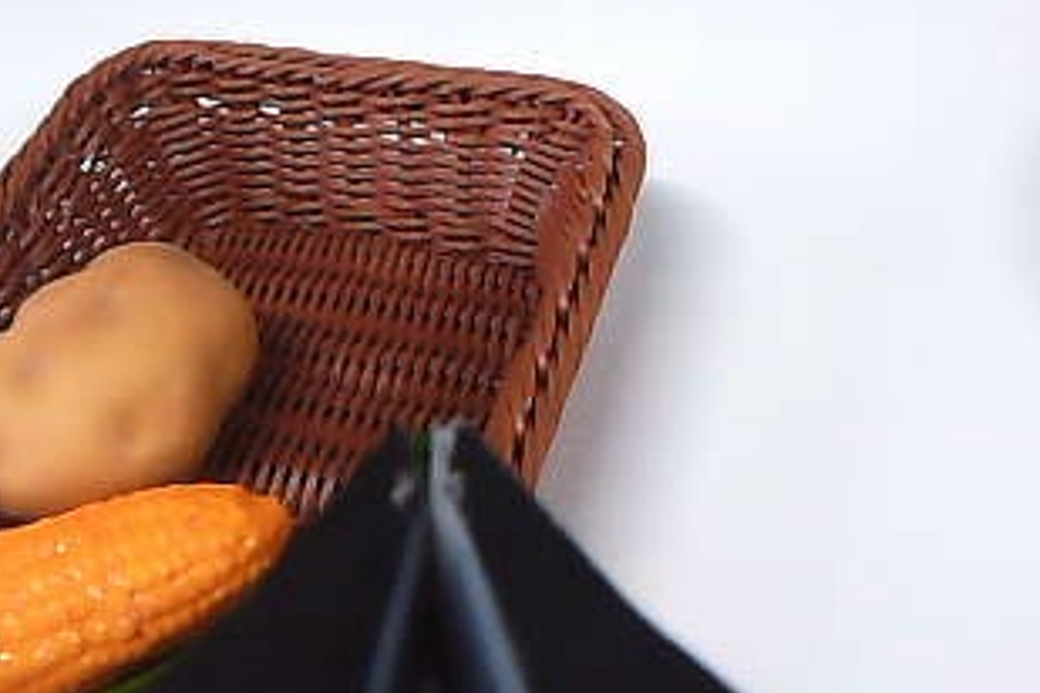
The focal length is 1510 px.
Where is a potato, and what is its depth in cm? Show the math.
Position in the image: (109, 378)
Opposite edges: (75, 270), (130, 493)
Size in pixels = sqrt((130 - 75)**2 + (493 - 270)**2) = 230 px
Physical size ~ 6.3 cm
Depth = focal length * physical size / size in pixels = 1510 * 6.3 / 230 = 41.4 cm
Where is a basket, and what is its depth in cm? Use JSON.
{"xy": [439, 119], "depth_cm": 46.9}
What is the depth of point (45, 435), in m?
0.385
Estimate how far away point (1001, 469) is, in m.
0.420
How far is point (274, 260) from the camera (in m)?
0.493
